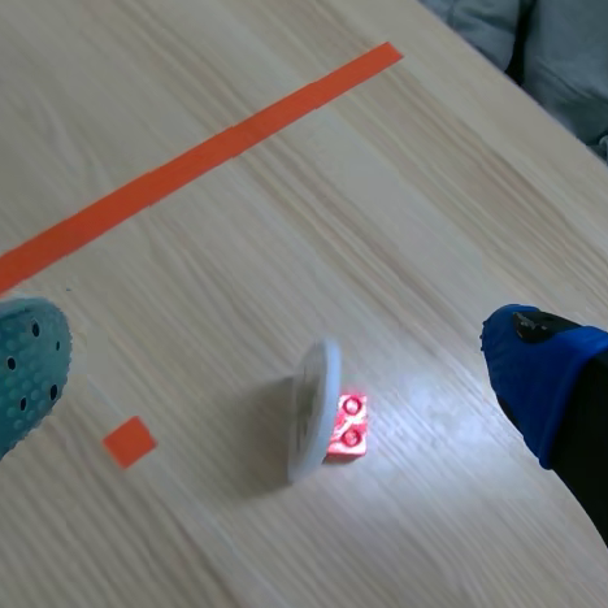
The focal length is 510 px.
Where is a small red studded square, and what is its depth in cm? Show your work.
Location: (348, 441)
Opposite edges: (347, 394), (347, 456)
Apparent size = 456 - 394 = 62 px
Real size ≈ 3.2 cm
Distance = focal length · real size / apparent size = 510 · 3.2 / 62 = 26.3 cm
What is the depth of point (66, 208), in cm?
29.7
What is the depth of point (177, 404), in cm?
26.7
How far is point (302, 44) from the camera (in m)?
0.394
